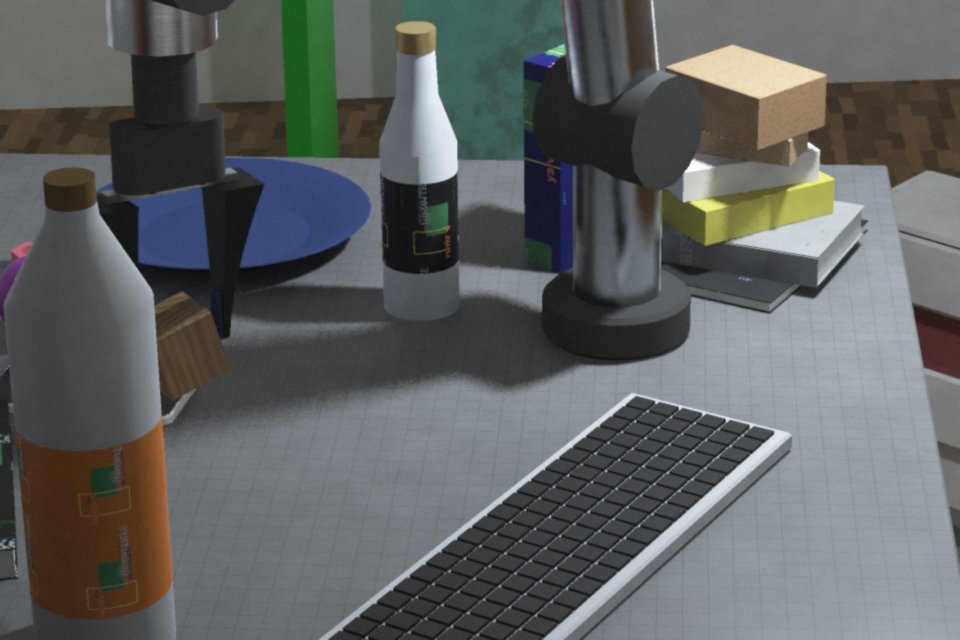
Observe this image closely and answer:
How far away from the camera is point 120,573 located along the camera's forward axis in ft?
5.416

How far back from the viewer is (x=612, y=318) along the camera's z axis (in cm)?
206.1

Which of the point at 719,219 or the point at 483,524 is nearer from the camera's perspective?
the point at 483,524

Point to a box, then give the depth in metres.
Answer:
(755, 96), 2.134 metres

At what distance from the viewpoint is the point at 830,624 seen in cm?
172.1

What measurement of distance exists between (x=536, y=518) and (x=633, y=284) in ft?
1.026

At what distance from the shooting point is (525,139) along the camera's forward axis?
220.1 cm

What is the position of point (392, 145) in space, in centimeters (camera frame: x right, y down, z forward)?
(-6.7, -13.4, 209.5)

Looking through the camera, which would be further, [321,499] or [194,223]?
[194,223]

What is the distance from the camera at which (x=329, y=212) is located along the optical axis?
7.621ft

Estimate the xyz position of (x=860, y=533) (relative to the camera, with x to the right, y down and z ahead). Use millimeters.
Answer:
(254, 143, 1827)

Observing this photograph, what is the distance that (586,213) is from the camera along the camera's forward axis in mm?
2059

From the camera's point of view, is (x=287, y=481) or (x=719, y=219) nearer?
(x=287, y=481)

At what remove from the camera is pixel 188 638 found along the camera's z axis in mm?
1715

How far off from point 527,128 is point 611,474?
1.373ft

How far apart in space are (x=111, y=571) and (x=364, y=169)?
0.852 m

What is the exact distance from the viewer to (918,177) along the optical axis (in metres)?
3.464

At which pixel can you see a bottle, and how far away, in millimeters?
[89,428], 1606 millimeters

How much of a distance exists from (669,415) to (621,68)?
0.256 m
